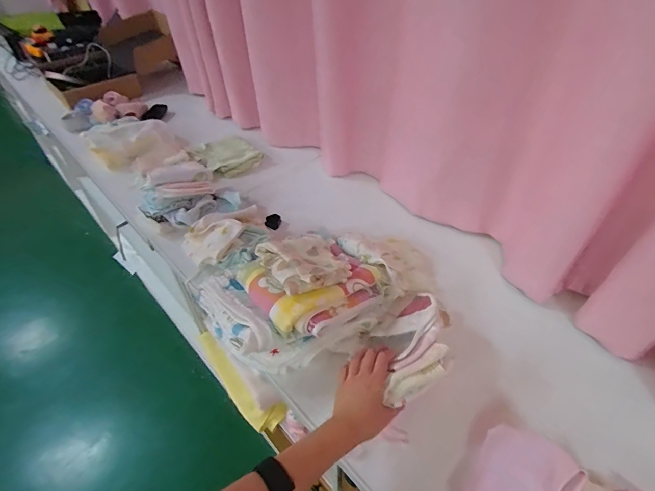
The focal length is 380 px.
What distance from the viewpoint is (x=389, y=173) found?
0.993 m

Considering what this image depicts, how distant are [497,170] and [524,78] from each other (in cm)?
19.6

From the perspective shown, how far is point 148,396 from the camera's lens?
70.63 inches

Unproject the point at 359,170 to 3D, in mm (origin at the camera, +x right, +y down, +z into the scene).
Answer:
(91, -209, 1049)

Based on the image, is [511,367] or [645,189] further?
[511,367]

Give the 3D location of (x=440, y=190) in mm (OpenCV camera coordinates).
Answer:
(277, -134, 915)

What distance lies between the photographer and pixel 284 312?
60.2 cm

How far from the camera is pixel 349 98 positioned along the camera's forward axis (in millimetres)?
916

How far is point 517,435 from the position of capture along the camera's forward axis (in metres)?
0.538

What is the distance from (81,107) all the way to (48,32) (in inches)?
29.23

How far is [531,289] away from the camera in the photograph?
28.54 inches

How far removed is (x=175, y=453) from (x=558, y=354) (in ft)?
5.322

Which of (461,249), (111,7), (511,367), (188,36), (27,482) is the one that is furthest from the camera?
(111,7)

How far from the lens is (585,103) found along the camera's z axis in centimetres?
58.3

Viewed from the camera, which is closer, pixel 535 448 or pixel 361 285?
pixel 535 448

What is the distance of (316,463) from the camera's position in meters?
0.451

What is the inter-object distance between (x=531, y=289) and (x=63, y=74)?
1734mm

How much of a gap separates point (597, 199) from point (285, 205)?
708 millimetres

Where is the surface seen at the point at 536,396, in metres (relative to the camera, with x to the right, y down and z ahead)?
(0.354, 0.254, 0.629)

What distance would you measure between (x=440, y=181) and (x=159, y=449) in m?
1.629

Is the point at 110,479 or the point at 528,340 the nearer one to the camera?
the point at 528,340

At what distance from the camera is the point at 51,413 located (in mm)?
1655

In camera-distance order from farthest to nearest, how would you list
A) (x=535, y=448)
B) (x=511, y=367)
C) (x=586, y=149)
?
(x=511, y=367) > (x=586, y=149) > (x=535, y=448)
